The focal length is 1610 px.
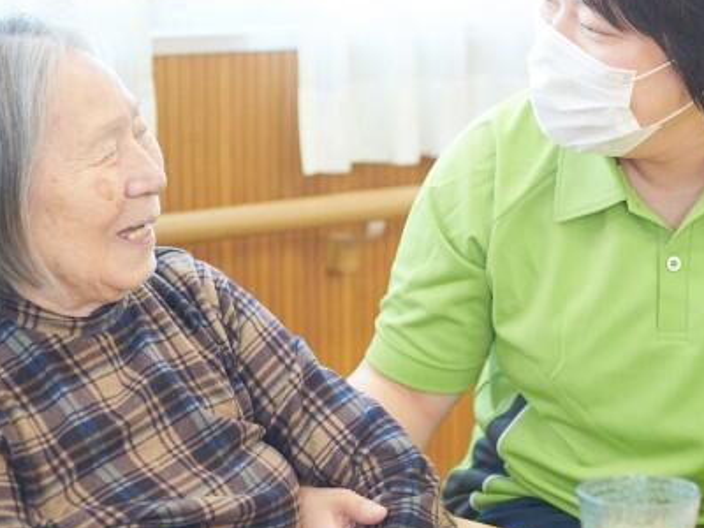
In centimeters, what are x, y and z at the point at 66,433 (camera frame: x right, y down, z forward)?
(-27, 16, 150)

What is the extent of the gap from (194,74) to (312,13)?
0.66ft

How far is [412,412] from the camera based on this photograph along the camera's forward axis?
1.84m

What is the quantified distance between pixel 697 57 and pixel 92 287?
663 mm

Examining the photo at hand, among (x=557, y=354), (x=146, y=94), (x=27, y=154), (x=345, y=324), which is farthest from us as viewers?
(x=345, y=324)

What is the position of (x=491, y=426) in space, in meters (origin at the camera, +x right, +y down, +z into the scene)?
(0.17, 0.19, 1.91)

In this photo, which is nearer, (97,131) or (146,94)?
(97,131)

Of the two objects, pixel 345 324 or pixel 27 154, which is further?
pixel 345 324

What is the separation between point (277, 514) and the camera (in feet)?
5.31

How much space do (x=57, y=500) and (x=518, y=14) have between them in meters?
1.44

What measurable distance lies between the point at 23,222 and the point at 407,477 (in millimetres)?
472

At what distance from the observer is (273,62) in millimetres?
2485

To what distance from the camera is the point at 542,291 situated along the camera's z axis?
1.77 metres

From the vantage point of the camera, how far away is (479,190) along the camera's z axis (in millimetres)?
1806

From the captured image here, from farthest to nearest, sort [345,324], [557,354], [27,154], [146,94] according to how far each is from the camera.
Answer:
1. [345,324]
2. [146,94]
3. [557,354]
4. [27,154]

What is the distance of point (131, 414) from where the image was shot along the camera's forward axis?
156cm

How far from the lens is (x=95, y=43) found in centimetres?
160

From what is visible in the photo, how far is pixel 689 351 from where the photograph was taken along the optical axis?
1.72m

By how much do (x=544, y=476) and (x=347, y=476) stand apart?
0.92 ft

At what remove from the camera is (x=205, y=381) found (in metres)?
1.62

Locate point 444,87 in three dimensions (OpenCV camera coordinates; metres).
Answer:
(0.15, -0.29, 2.60)

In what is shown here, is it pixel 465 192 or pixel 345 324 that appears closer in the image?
pixel 465 192

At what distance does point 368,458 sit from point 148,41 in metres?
0.82
